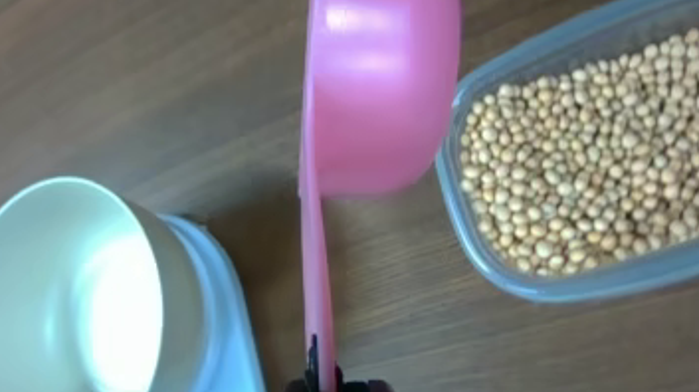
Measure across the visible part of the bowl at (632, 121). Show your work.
Real size: about 12.3 cm
Edges: (587, 12), (696, 275)
Size in pixels = sqrt((696 - 587)^2 + (275 - 12)^2) = 285 px
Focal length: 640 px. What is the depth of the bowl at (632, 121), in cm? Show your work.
Depth = focal length * real size / size in pixels = 640 * 12.3 / 285 = 27.6 cm
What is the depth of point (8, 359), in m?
0.41
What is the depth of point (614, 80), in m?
0.31
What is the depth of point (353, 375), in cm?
38.7
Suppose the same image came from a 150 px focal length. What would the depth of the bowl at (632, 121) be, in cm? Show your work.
Depth = focal length * real size / size in pixels = 150 * 12.3 / 285 = 6.5 cm
